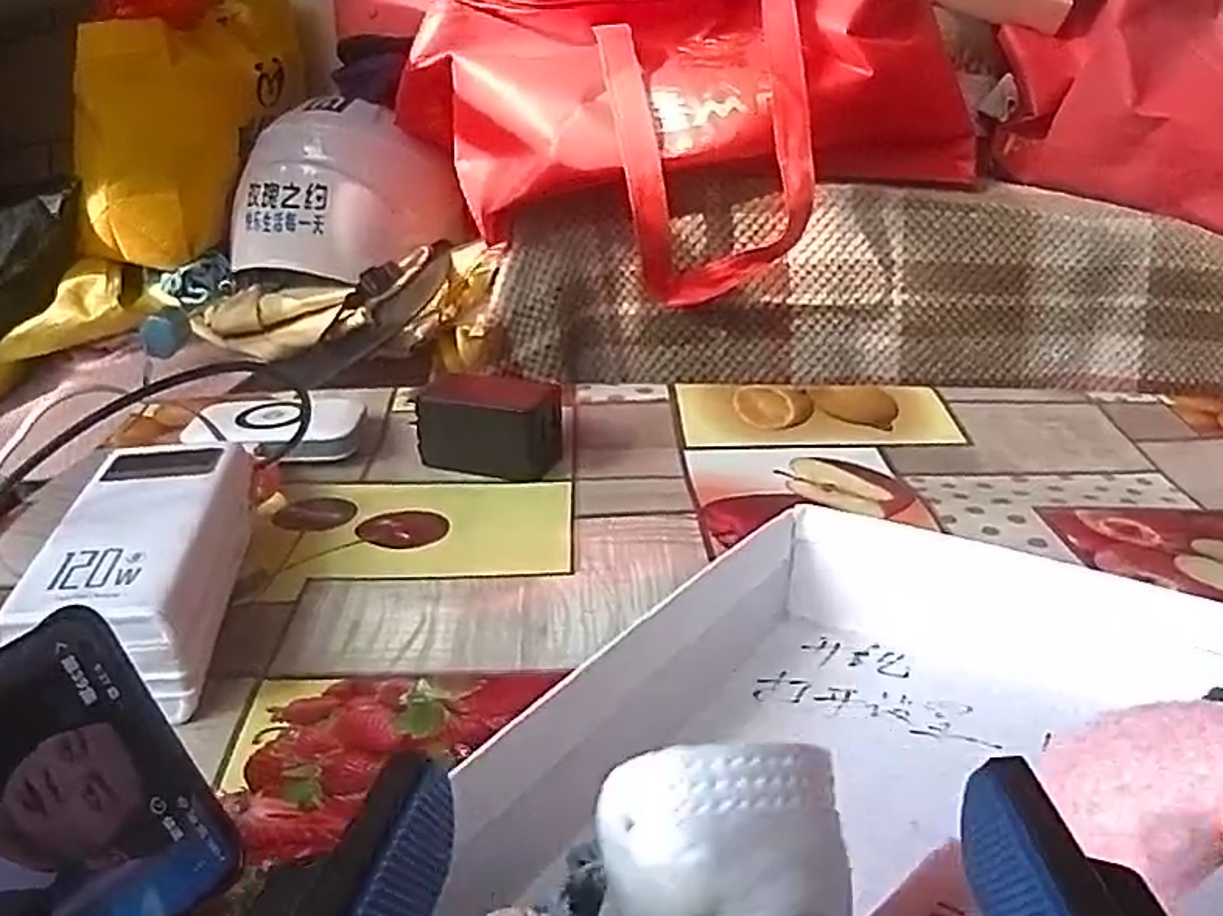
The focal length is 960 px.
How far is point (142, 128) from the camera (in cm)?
63.0
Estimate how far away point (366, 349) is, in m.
0.661
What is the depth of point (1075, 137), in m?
0.676
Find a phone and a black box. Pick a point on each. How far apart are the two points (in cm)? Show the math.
Phone: pixel (19, 832), depth ≈ 15.5 cm
Black box: pixel (495, 426), depth ≈ 44.5 cm
Gap across the image ≈ 12.3 cm
Depth gap = 44.5 − 15.5 = 29.0 cm
Distance = √(gap across the image² + depth gap²) = √(12.3² + 29.0²) = 31.5 cm
